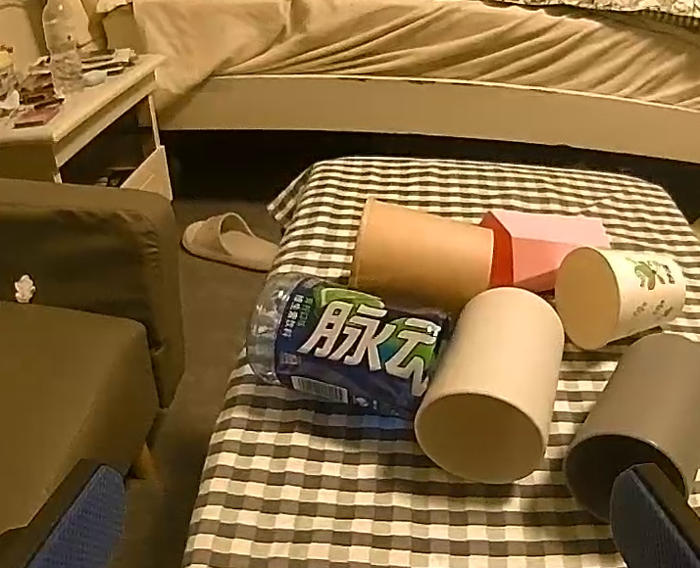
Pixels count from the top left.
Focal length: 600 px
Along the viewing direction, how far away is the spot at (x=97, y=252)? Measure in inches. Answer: 29.7
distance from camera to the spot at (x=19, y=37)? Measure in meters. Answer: 1.258
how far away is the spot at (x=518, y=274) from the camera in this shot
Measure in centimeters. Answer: 42.2
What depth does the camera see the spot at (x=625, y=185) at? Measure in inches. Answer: 24.4
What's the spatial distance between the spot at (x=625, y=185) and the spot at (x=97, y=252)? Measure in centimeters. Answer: 66.0
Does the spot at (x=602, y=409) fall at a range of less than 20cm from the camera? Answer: no
